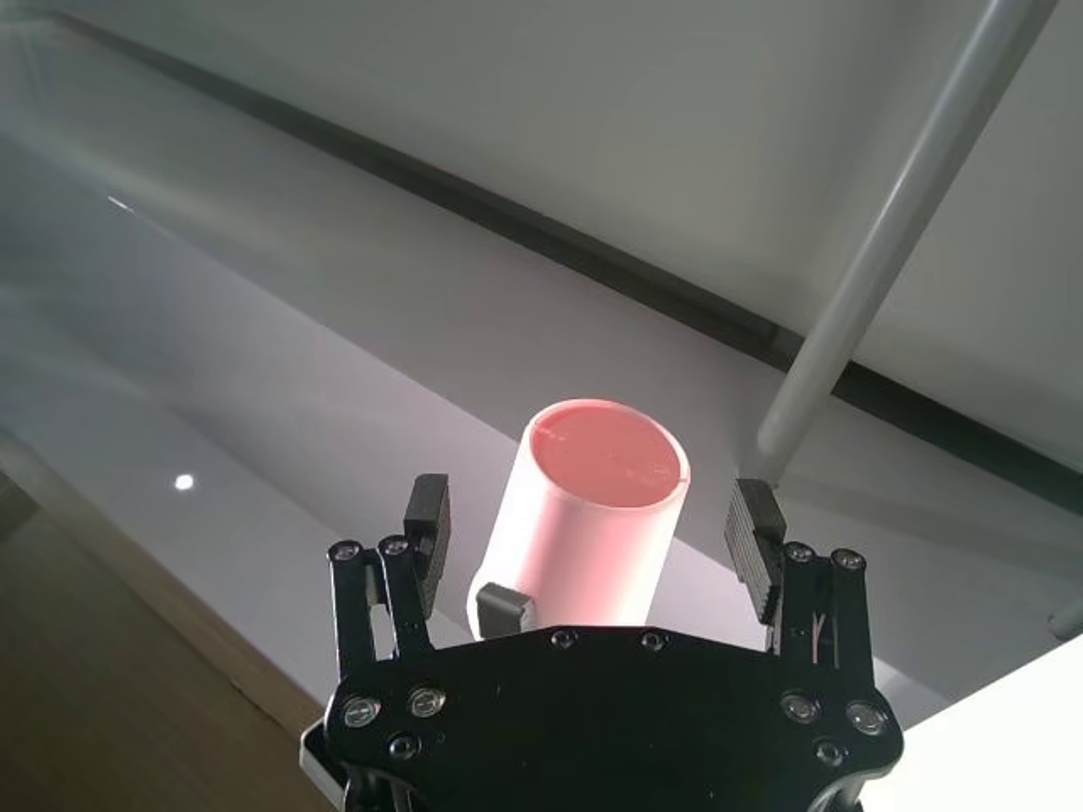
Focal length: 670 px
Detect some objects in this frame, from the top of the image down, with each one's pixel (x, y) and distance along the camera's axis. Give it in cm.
white metal pole: [1004, 32], 46.3 cm
pink cup: [594, 493], 19.7 cm

